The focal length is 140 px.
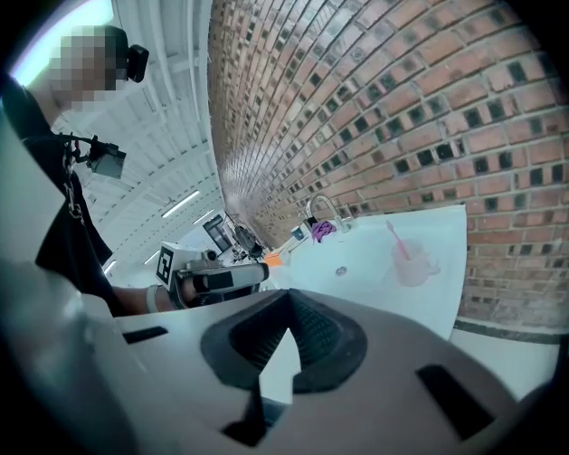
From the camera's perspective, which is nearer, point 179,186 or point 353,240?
point 353,240

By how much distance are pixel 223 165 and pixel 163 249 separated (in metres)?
2.439

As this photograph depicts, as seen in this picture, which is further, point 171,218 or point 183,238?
point 183,238

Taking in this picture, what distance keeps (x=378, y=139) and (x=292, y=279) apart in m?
0.661

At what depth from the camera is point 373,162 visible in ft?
1.348

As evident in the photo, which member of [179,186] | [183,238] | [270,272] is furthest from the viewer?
[183,238]

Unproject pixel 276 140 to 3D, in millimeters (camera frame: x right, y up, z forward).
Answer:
(-52, 528, 744)

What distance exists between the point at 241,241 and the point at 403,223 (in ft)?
8.456

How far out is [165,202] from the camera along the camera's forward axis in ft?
10.514

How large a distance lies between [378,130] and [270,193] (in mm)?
1064

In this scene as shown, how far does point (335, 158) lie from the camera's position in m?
0.532

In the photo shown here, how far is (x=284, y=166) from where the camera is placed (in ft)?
2.820

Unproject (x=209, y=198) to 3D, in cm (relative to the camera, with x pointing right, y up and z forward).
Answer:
(-264.0, 100.8, 440.4)

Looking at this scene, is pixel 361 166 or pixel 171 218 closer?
pixel 361 166

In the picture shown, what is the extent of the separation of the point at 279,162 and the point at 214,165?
2606 millimetres

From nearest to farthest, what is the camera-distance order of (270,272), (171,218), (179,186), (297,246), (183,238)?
1. (270,272)
2. (297,246)
3. (179,186)
4. (171,218)
5. (183,238)

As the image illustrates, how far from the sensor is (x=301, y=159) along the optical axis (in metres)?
0.695

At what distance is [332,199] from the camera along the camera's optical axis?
2.328 feet

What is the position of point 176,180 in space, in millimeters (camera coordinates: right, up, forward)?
(-2690, 1159, 2802)

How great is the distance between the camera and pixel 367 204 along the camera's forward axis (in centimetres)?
54.6

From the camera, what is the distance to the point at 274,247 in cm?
291.9

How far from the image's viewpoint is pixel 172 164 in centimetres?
211.7

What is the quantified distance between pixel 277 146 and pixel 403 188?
713mm
